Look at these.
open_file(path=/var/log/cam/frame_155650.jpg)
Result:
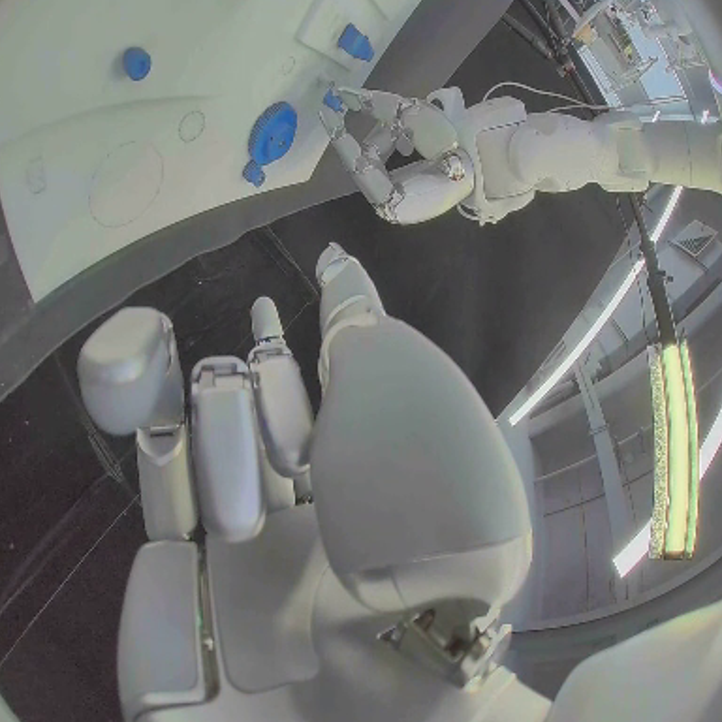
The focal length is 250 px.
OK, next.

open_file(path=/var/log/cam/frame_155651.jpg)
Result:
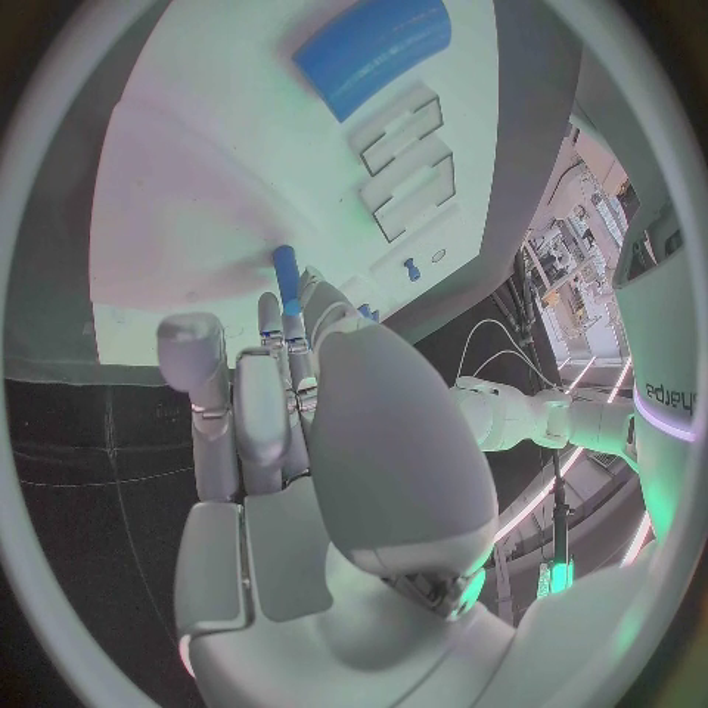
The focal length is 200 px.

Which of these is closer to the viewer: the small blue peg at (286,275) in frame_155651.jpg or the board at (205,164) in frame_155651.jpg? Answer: The board is the nearer one.
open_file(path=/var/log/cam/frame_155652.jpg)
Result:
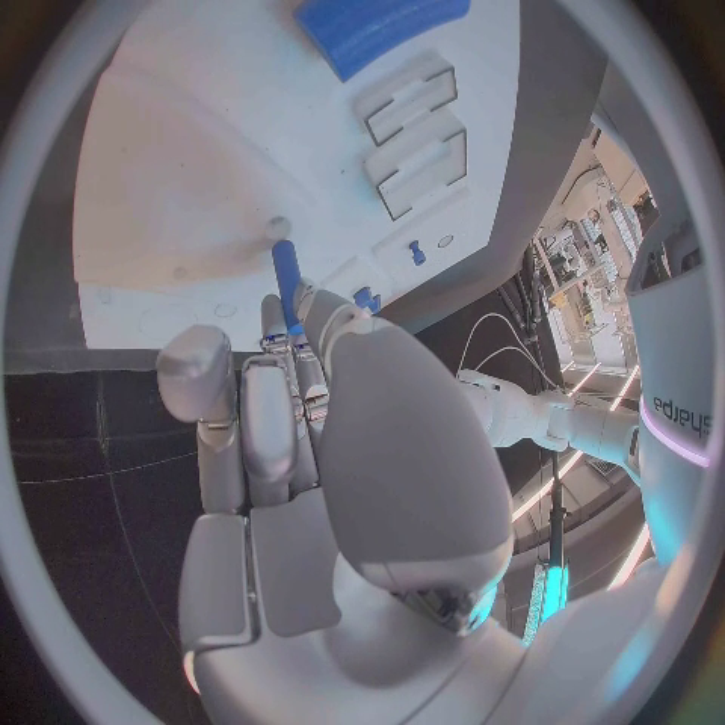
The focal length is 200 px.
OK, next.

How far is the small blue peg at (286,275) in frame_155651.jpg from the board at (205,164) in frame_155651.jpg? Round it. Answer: It's about 0.07 meters.
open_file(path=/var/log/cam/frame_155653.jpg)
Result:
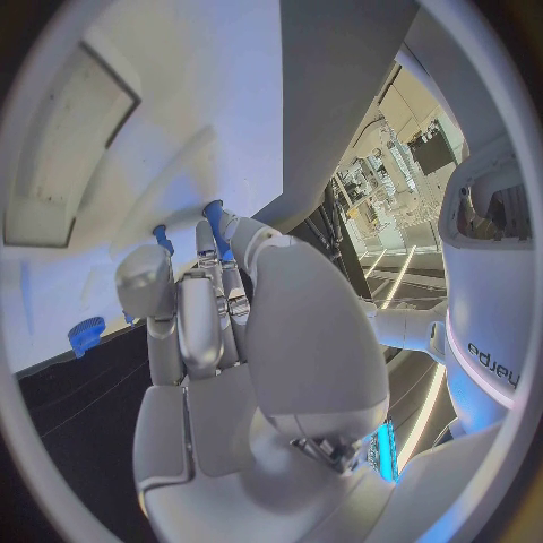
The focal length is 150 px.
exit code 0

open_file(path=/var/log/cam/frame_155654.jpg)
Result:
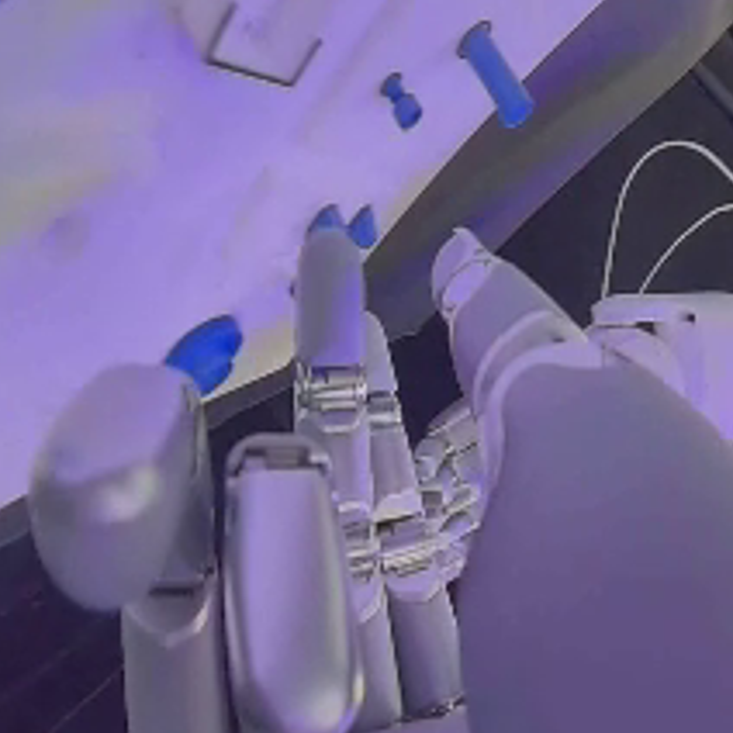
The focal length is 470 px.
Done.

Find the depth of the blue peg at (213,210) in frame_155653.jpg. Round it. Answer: It's about 0.12 meters away.
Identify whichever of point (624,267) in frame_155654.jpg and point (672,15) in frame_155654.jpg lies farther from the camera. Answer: Point (624,267) in frame_155654.jpg is more distant.
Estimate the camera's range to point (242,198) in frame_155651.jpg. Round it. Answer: Depth: 0.10 meters.
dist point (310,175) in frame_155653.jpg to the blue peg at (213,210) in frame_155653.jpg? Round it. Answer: ~0.19 meters
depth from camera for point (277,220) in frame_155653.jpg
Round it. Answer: Maybe 0.35 meters.
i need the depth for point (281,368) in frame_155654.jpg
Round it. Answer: Close to 0.49 meters.
